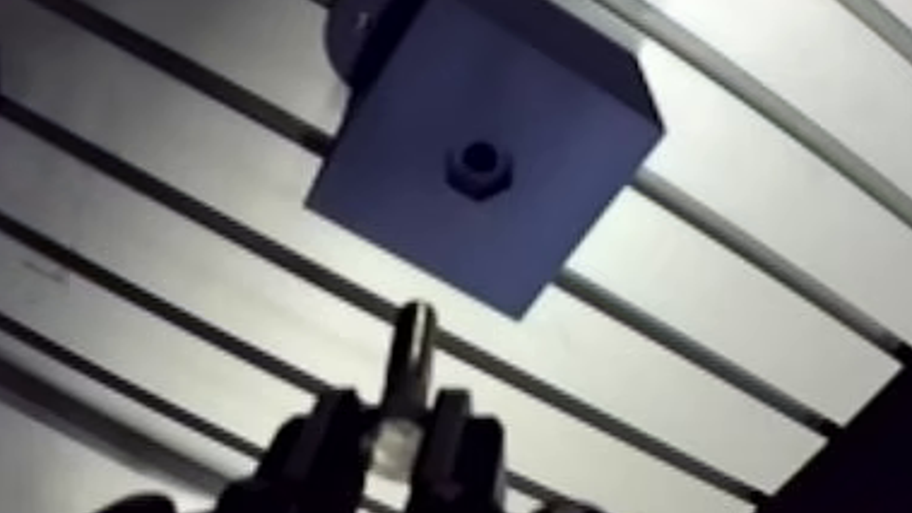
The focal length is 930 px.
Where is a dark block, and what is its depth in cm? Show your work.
Location: (499, 133)
Endpoints: (376, 73), (608, 201)
Size in the image = sqrt((608 - 376)^2 + (201 - 73)^2) = 265 px
Real size: about 7.3 cm
Depth = focal length * real size / size in the image = 930 * 7.3 / 265 = 25.6 cm
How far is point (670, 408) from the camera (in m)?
0.393
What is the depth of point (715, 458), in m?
0.411
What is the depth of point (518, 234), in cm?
26.3
